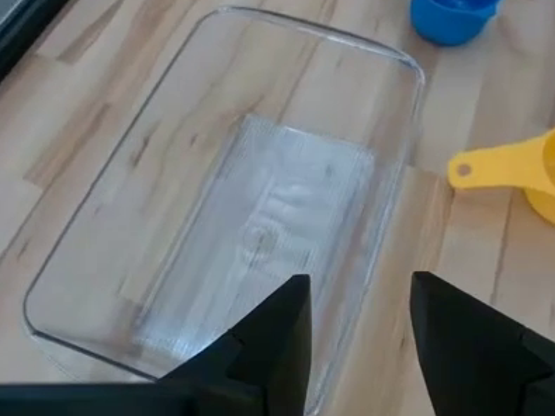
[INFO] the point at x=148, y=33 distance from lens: 442 mm
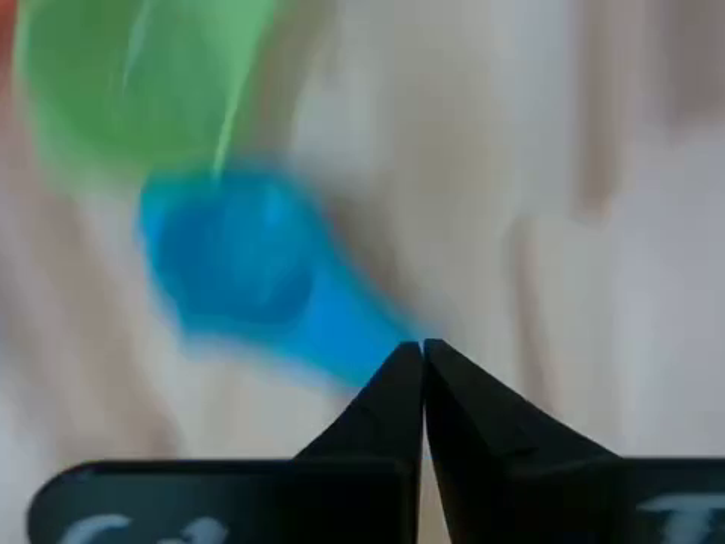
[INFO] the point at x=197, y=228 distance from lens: 187 mm
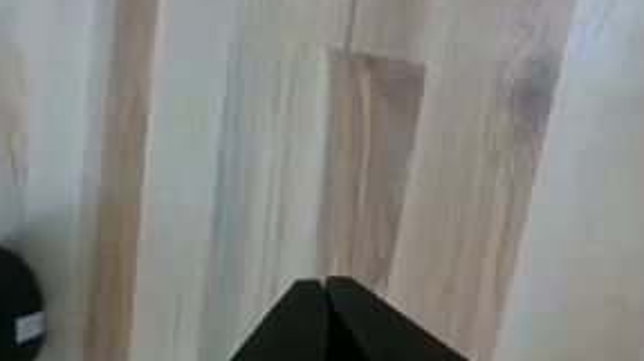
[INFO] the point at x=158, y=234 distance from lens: 341 mm
